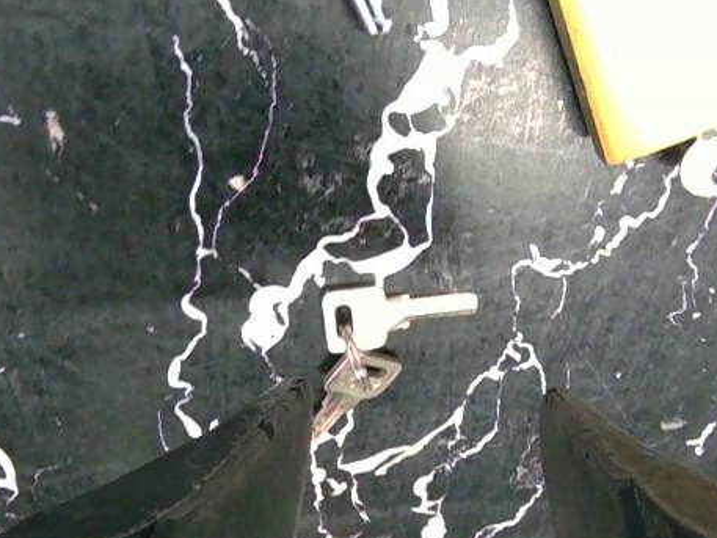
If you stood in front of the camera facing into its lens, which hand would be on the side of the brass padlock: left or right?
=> left
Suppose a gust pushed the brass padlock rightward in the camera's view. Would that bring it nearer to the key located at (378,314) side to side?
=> no
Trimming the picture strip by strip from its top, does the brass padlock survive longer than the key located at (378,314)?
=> no
